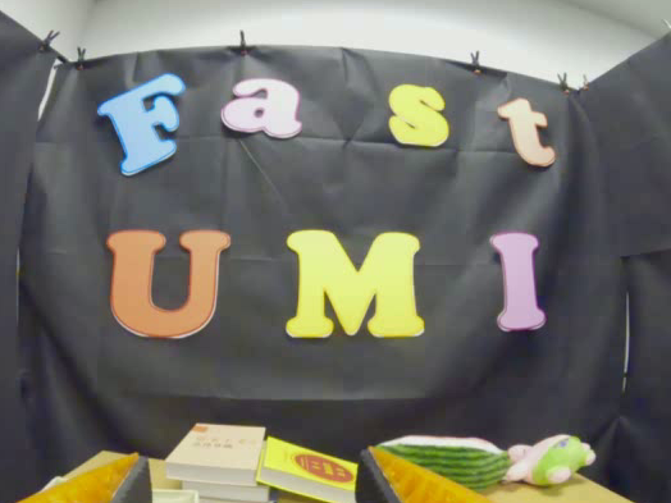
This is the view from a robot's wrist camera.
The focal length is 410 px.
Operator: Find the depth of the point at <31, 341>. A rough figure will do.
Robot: 34 in
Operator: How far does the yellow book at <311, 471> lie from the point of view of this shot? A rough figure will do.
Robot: 25 in
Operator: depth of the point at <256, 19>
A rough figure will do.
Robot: 51 in
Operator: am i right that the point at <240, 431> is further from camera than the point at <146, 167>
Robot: no
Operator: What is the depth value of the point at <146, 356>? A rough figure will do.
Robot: 36 in
